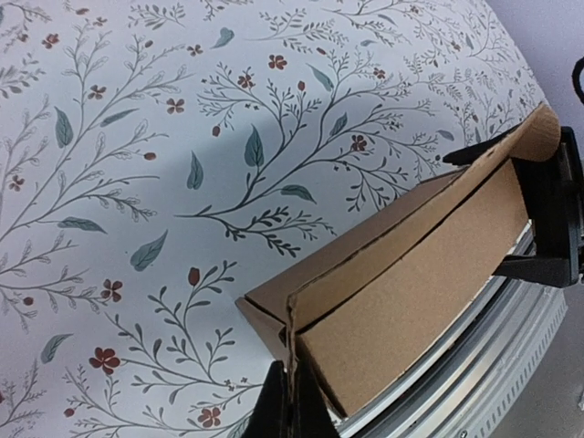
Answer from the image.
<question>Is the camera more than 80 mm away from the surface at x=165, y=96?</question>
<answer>Yep.</answer>
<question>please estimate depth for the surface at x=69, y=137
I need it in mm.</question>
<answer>Looks like 175 mm.</answer>
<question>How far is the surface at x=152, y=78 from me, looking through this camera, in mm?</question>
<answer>About 201 mm from the camera.</answer>
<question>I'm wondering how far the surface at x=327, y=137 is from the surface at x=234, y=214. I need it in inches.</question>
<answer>Close to 3.8 in.</answer>
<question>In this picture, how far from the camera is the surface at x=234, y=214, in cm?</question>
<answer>Roughly 20.4 cm.</answer>
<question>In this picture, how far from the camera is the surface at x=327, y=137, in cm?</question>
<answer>The camera is 23.9 cm from the surface at x=327, y=137.</answer>
